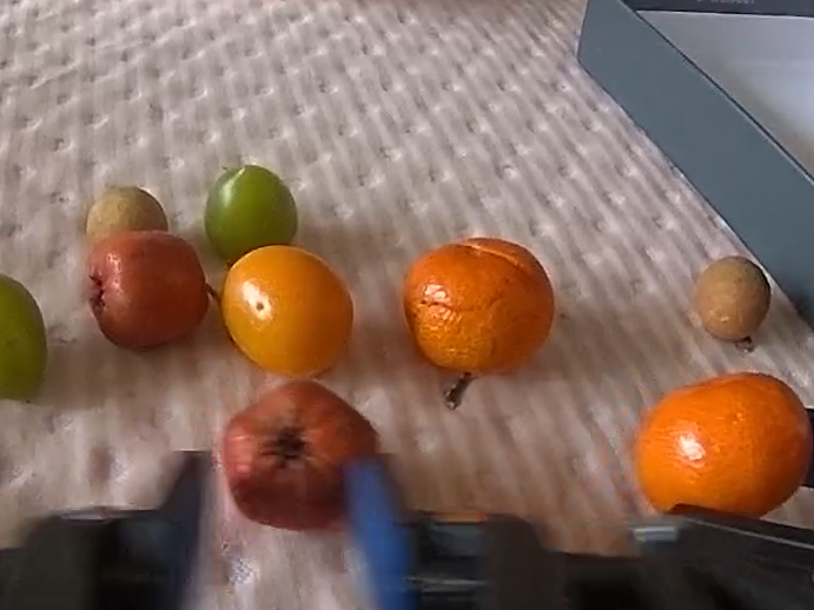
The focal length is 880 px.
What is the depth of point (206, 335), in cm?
23.7
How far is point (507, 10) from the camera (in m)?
0.414
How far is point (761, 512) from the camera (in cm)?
15.8
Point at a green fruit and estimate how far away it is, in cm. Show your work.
Location: (251, 213)
Opposite edges: (204, 226), (292, 195)
Size in pixels = sqrt((292 - 204)^2 + (226 - 195)^2) = 93 px
Physical size ≈ 2.6 cm
Depth = focal length * physical size / size in pixels = 880 * 2.6 / 93 = 24.6 cm
